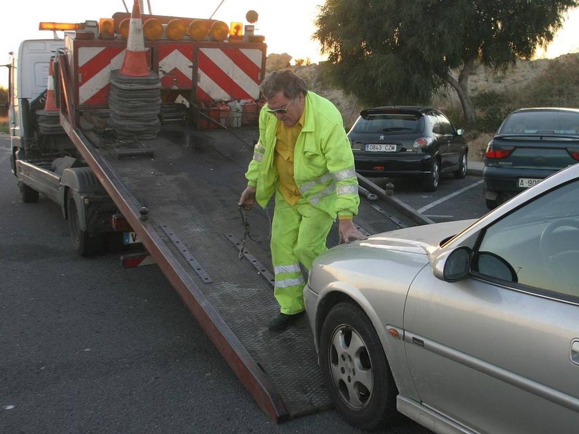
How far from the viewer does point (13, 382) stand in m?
4.74

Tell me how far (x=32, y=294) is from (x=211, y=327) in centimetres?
298

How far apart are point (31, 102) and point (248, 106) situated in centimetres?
428

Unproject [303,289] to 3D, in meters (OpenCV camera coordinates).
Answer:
(0.09, 0.51, 4.91)

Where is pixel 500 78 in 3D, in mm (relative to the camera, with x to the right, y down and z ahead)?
(8964, -5869, 29697)

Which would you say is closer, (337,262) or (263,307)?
(337,262)

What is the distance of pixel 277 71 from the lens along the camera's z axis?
15.0 feet

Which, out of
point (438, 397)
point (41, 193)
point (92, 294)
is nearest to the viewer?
point (438, 397)

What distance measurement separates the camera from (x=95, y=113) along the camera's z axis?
7.86 m

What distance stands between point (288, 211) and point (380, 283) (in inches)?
56.9

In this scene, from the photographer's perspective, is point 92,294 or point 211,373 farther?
point 92,294

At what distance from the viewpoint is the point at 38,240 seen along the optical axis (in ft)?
30.0

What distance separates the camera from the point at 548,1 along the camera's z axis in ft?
65.4

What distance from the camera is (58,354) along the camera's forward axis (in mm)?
5232

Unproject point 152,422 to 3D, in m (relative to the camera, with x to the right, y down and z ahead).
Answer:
(-0.81, 1.22, 4.14)

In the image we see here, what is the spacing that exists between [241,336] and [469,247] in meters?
1.95

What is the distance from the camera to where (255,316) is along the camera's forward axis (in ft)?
16.1

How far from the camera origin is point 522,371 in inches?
110

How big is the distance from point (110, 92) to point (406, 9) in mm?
13928

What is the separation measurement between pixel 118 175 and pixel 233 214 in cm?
124

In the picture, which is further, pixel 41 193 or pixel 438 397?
pixel 41 193

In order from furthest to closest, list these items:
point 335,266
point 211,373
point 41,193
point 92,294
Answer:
point 41,193
point 92,294
point 211,373
point 335,266

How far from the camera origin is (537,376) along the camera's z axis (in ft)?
8.91
